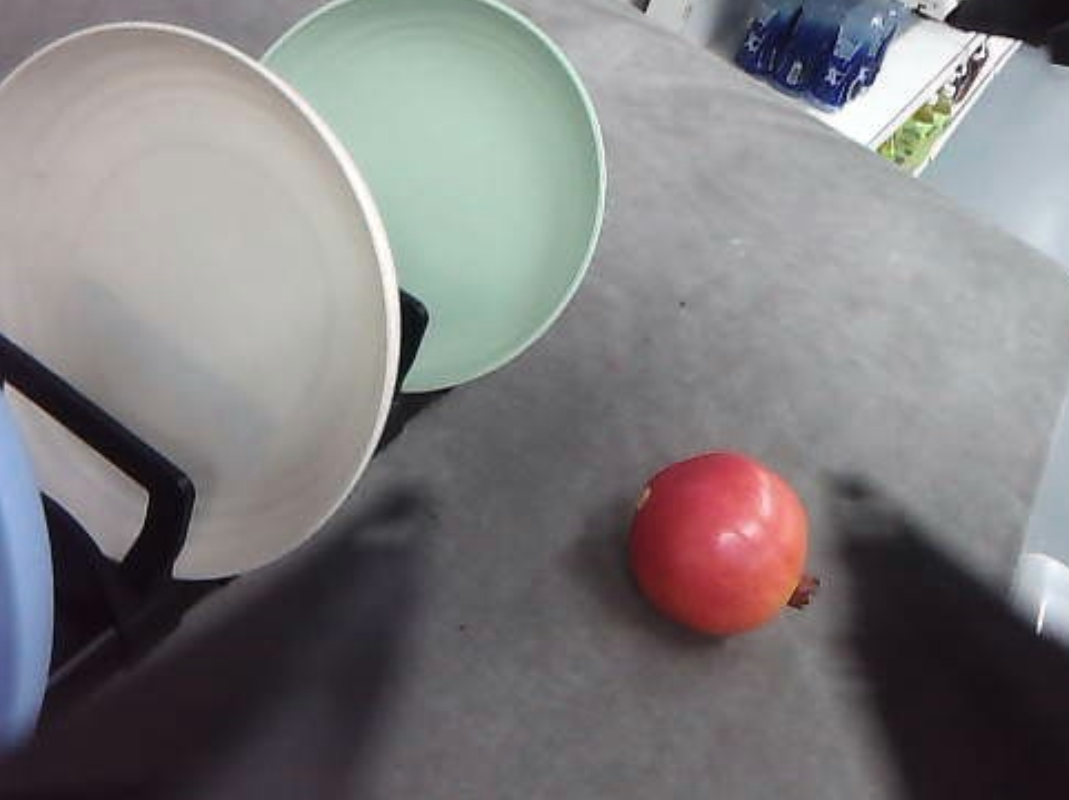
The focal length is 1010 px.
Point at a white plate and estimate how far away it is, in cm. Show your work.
Location: (161, 223)
Edge pixels: (16, 69), (357, 478)
Size in pixels = √((357 − 16)² + (478 − 69)²) = 533 px
True size ≈ 20.0 cm
Distance = focal length × true size ÷ size in pixels = 1010 × 20.0 ÷ 533 = 37.9 cm
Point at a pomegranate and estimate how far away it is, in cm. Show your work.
Location: (718, 543)
Edge pixels: (706, 454), (732, 632)
Size in pixels = √((732 − 706)² + (632 − 454)²) = 180 px
True size ≈ 7.8 cm
Distance = focal length × true size ÷ size in pixels = 1010 × 7.8 ÷ 180 = 43.8 cm
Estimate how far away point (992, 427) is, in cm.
68.0
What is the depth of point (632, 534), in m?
0.465
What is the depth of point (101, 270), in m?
0.404
